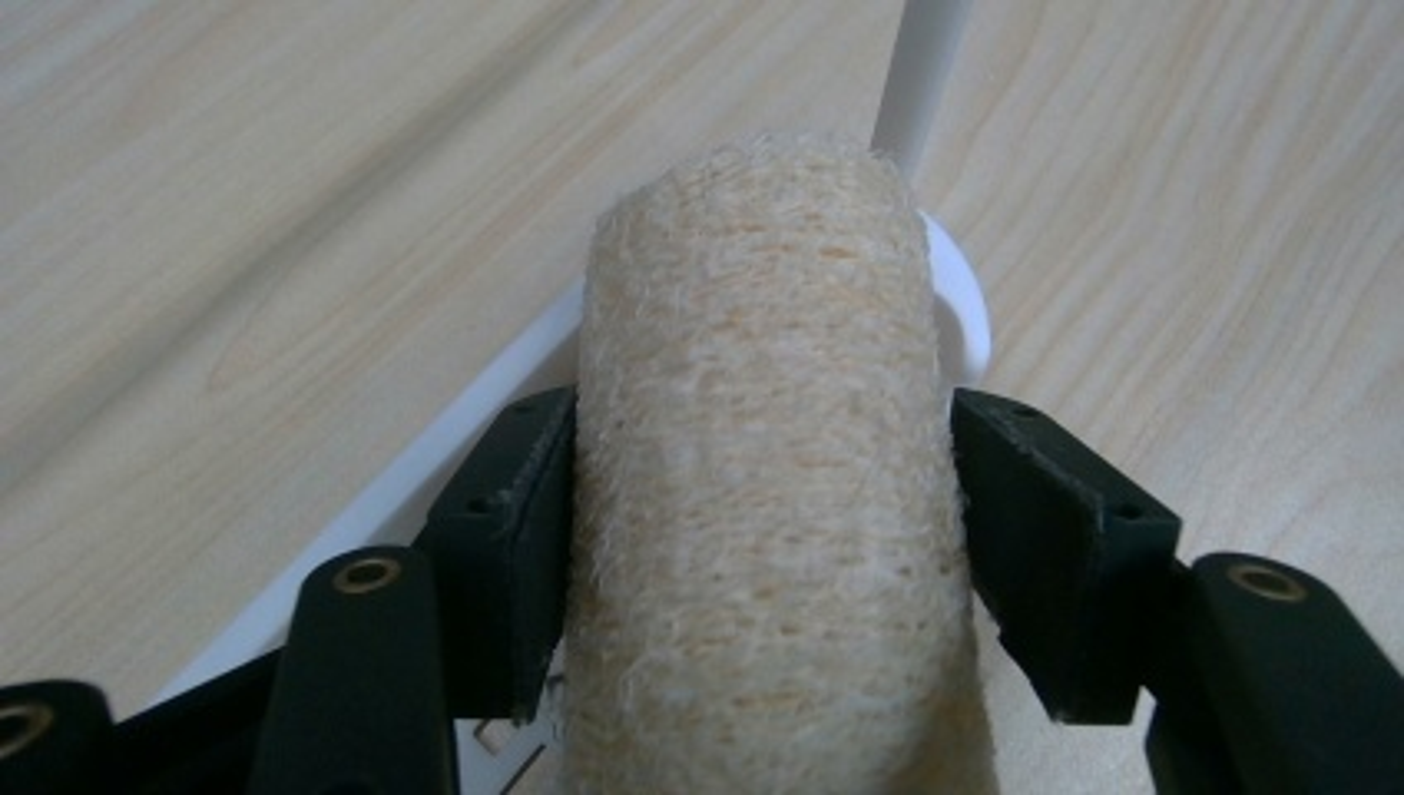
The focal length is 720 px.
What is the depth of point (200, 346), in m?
0.136
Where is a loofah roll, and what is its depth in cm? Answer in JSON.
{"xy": [773, 637], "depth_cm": 6.1}
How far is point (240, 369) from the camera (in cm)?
13.5
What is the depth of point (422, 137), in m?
0.154
